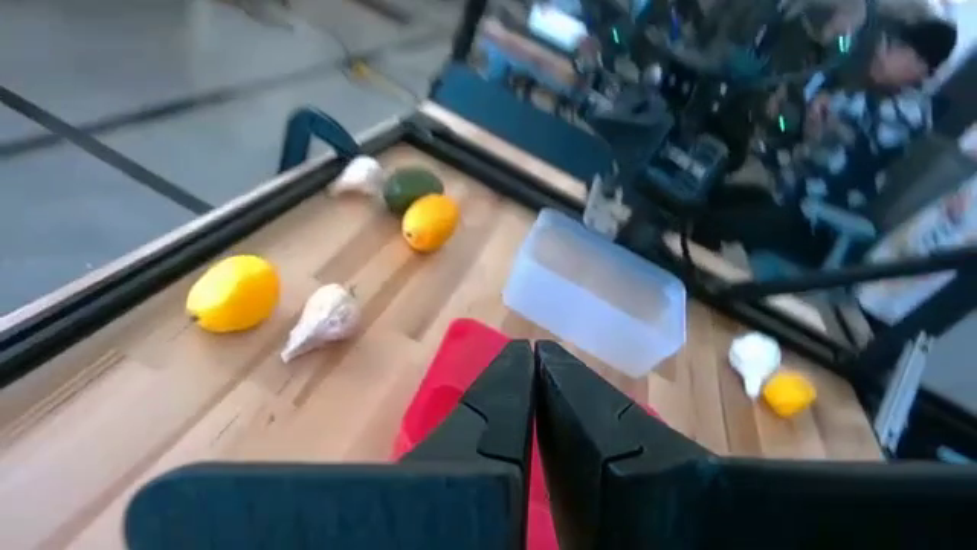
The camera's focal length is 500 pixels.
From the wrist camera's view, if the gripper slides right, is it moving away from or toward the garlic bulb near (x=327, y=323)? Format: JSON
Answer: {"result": "away from"}
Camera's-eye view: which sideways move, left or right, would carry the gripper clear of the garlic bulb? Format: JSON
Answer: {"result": "right"}
